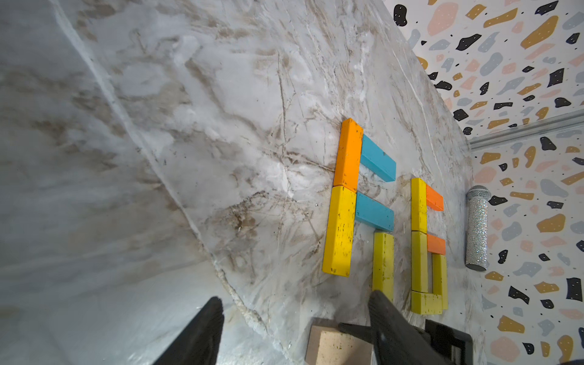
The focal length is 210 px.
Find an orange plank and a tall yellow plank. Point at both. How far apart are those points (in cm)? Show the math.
Orange plank: at (351, 132), depth: about 25.8 cm
Tall yellow plank: at (343, 198), depth: about 23.2 cm
Gap across the image: about 7.9 cm
Depth gap = 25.8 - 23.2 = 2.6 cm
Total distance = sqrt(gap across the image^2 + depth gap^2) = sqrt(7.9^2 + 2.6^2) = 8.3 cm
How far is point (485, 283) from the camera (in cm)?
63.8
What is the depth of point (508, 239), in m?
0.631
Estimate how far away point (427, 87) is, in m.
0.503
